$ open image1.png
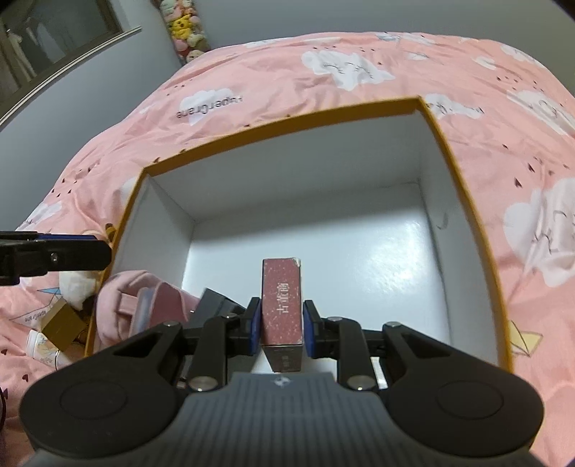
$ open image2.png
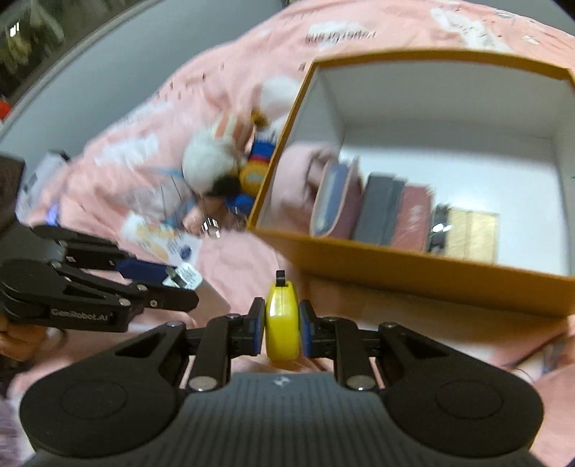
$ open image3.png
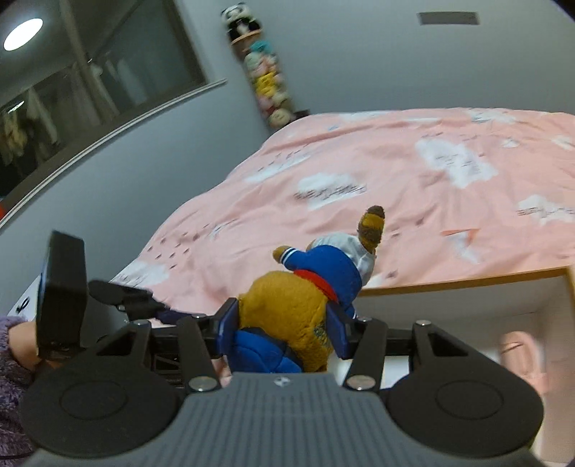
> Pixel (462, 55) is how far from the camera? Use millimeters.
1191 millimeters
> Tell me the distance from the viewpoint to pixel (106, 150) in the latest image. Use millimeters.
1229 millimeters
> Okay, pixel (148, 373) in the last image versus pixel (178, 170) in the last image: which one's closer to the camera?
pixel (148, 373) in the last image
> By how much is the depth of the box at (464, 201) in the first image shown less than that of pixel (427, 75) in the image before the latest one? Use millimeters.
76 millimeters
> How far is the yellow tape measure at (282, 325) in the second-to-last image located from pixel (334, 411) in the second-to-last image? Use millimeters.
90 millimeters
